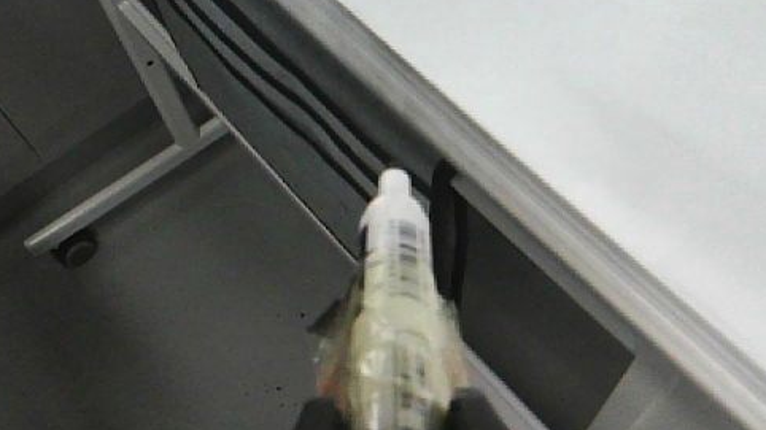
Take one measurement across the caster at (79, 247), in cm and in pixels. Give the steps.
True span ≈ 6.2 cm
Edges: (61, 262), (94, 235)
Span in pixels = √((94 − 61)² + (262 − 235)²) = 43 px
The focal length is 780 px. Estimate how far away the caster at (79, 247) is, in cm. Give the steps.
Depth = focal length × true span ÷ span in pixels = 780 × 6.2 ÷ 43 = 112.5 cm
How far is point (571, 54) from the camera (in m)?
0.26
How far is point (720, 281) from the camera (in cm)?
24.9
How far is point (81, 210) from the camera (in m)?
1.16
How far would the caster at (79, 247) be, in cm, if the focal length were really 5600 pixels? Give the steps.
Depth = focal length × true span ÷ span in pixels = 5600 × 6.2 ÷ 43 = 807.4 cm
